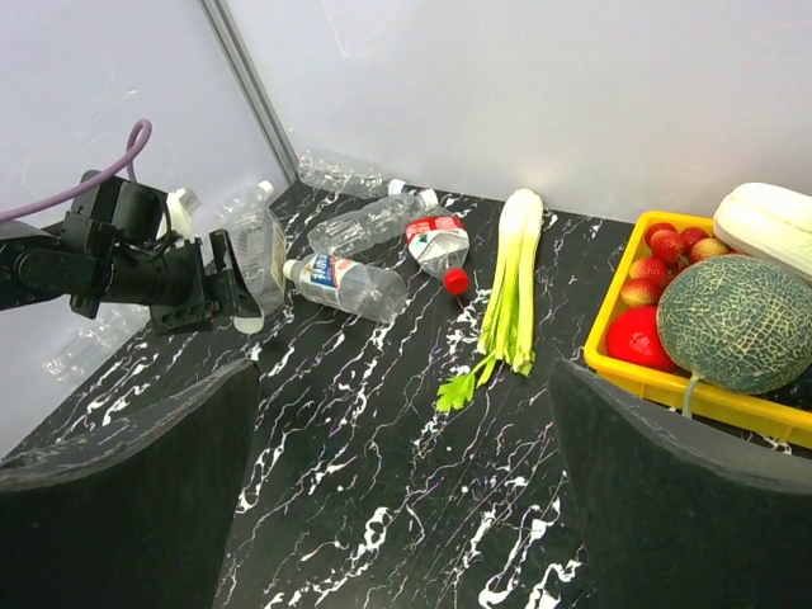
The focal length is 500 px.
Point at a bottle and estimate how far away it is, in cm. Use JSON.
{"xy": [371, 292], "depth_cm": 64.6}
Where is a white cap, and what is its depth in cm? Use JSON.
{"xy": [426, 196], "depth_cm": 78.4}
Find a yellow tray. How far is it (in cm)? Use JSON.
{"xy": [765, 418], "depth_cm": 43.3}
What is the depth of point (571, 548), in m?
0.45
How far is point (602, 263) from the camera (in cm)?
66.5
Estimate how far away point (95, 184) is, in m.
0.42
